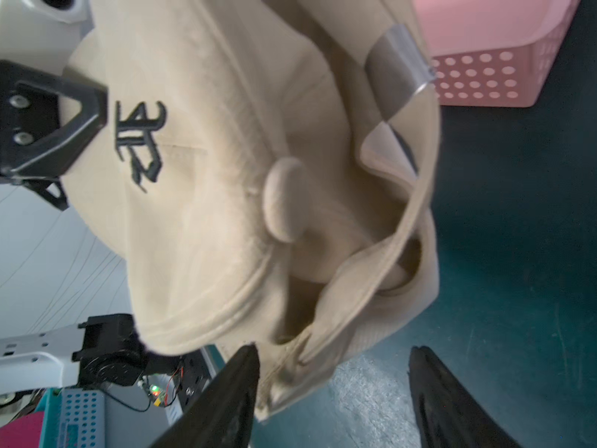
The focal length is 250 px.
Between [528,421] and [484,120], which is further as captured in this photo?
[484,120]

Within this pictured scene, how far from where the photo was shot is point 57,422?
23.61 inches

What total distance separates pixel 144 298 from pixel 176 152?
67mm

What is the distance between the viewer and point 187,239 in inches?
4.21

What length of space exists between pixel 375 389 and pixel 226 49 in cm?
27.8

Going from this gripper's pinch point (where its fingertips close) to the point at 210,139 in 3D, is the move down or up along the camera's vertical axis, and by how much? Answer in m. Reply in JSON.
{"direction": "up", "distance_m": 0.070}

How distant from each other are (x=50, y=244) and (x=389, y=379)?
2.388 ft

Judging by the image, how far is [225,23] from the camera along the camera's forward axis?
6.9 centimetres

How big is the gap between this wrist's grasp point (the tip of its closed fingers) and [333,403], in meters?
0.217

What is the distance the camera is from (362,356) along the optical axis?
0.853 ft

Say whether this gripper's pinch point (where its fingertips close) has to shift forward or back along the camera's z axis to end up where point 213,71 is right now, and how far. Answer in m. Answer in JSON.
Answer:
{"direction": "back", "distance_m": 0.027}

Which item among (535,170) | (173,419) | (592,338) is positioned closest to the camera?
(592,338)

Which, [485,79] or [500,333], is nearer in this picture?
[500,333]

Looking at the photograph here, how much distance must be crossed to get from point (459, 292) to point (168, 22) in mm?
257

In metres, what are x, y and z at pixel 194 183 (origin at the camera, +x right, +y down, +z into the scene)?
(-0.042, -0.016, 0.110)

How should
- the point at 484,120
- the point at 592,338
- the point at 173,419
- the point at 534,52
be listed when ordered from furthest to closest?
the point at 173,419, the point at 484,120, the point at 534,52, the point at 592,338

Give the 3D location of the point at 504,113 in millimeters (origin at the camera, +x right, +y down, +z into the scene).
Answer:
(212, -106, 233)

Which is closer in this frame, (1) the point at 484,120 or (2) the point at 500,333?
(2) the point at 500,333

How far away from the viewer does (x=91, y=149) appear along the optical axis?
0.585 ft

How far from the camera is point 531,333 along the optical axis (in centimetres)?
17.4

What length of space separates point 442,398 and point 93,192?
0.223m

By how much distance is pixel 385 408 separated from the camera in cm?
23.0

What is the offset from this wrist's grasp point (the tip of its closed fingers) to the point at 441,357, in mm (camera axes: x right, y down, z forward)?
(115, 61, 115)

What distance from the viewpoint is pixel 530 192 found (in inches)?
7.85

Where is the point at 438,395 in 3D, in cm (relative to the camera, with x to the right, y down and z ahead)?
(4.2, 4.8, 7.1)

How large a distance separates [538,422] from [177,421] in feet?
0.763

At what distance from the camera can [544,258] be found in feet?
0.593
